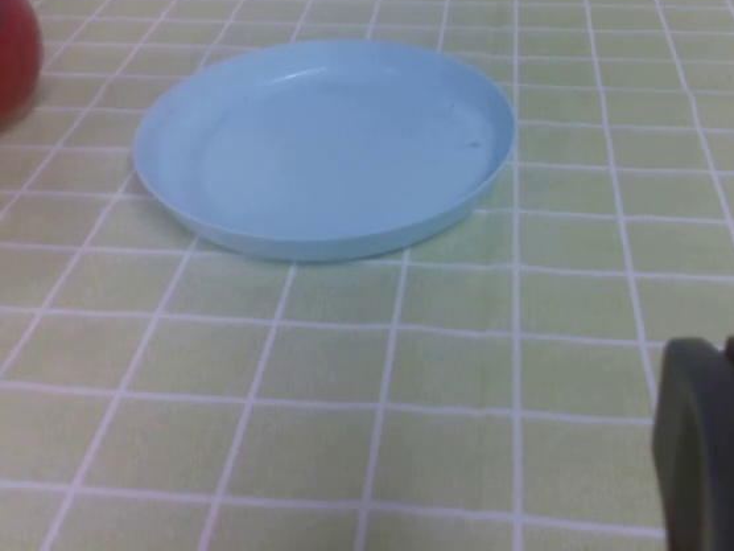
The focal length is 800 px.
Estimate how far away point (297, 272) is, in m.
0.35
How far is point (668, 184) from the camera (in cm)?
40.5
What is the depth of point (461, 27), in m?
0.55
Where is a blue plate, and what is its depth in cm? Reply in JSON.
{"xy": [322, 148], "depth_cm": 42.9}
